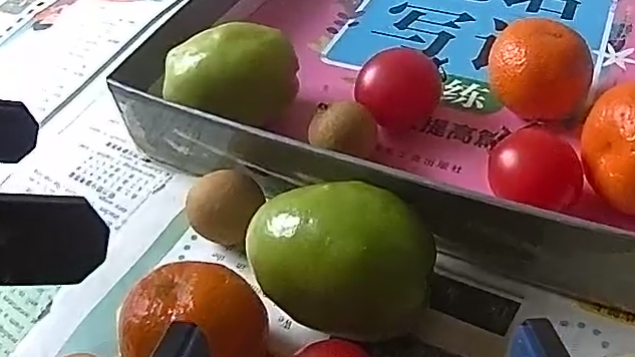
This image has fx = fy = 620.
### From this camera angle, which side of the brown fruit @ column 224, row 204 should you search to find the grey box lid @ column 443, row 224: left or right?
right

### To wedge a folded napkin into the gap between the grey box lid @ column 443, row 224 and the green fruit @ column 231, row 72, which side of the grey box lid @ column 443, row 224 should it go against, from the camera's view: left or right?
left

